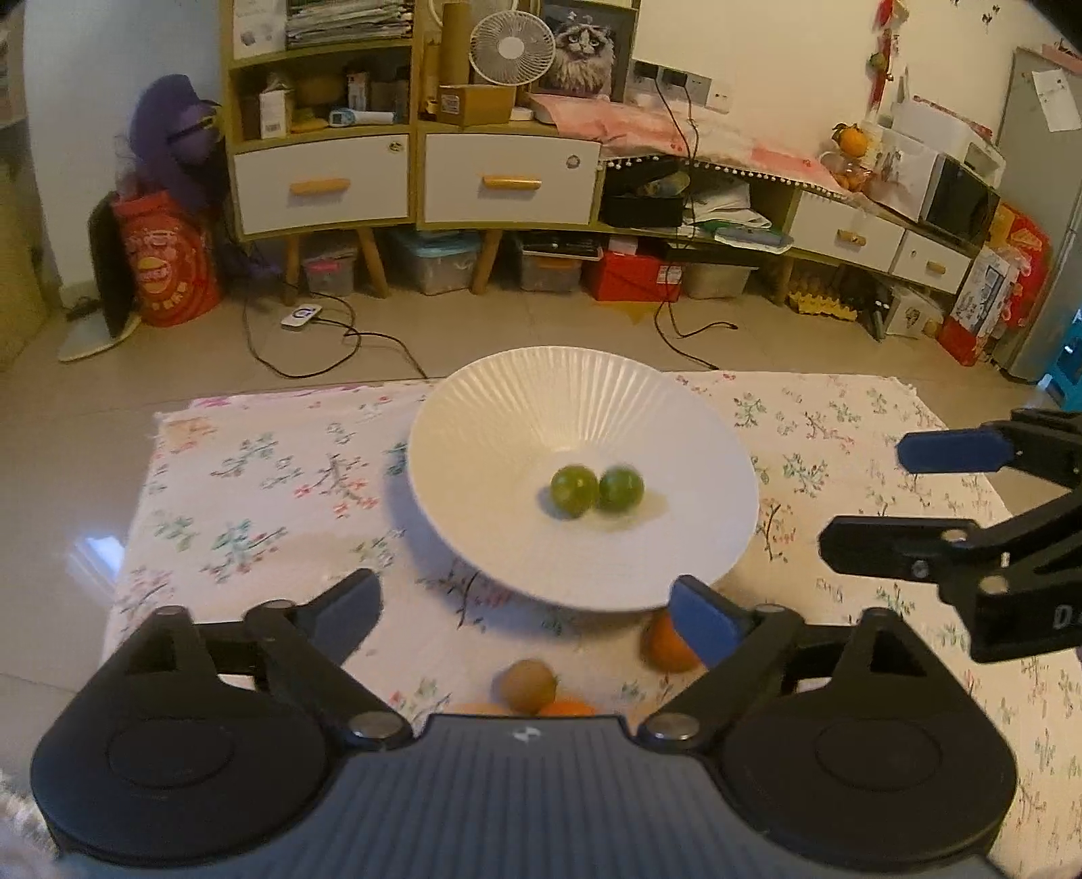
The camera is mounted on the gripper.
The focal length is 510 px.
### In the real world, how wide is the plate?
approximately 209 millimeters

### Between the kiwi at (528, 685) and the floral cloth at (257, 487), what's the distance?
approximately 214 millimeters

